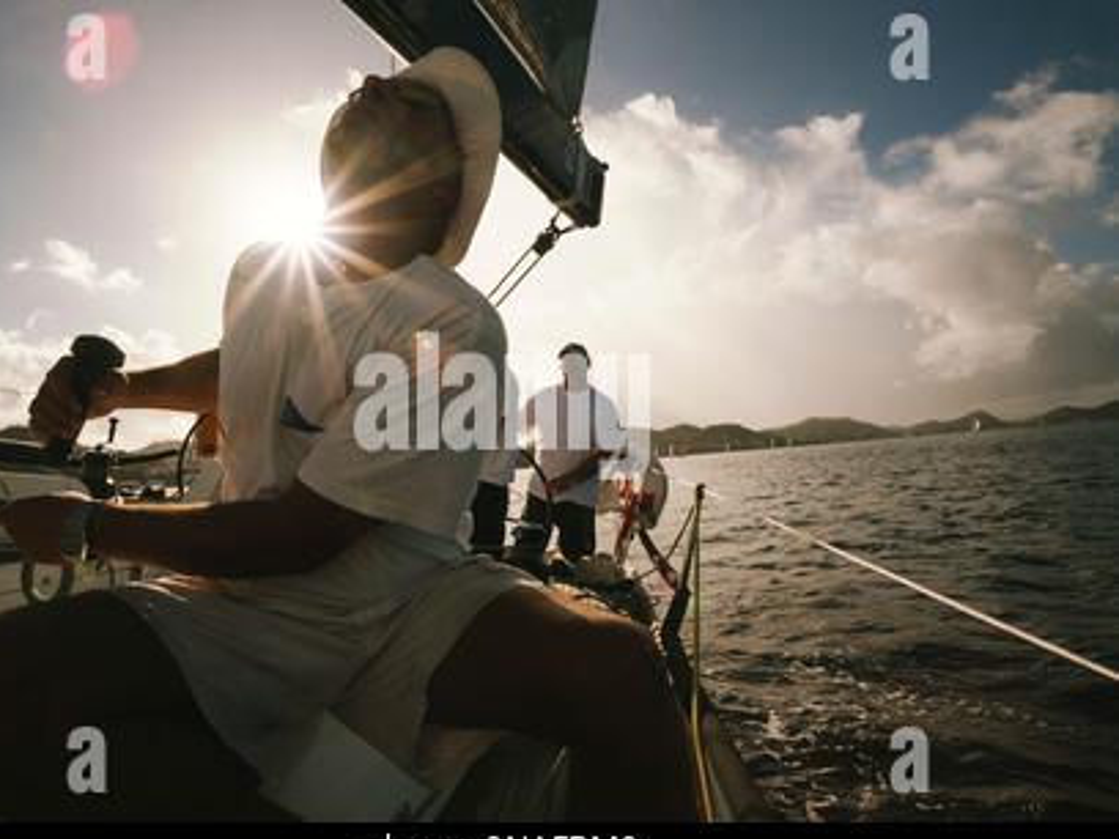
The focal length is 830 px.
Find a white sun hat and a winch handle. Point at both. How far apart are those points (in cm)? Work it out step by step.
White sun hat: at (470, 135), depth ≈ 117.7 cm
Winch handle: at (86, 379), depth ≈ 116.3 cm
Gap across the image ≈ 64.0 cm
Depth gap = 117.7 - 116.3 = 1.4 cm
Total distance = sqrt(gap across the image^2 + depth gap^2) = sqrt(64.0^2 + 1.4^2) = 64.0 cm
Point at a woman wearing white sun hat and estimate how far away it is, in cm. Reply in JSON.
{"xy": [308, 538], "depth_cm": 89.4}
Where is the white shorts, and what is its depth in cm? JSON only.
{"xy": [327, 662], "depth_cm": 90.9}
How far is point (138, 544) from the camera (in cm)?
91.9
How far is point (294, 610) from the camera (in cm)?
91.5
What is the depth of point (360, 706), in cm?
91.8
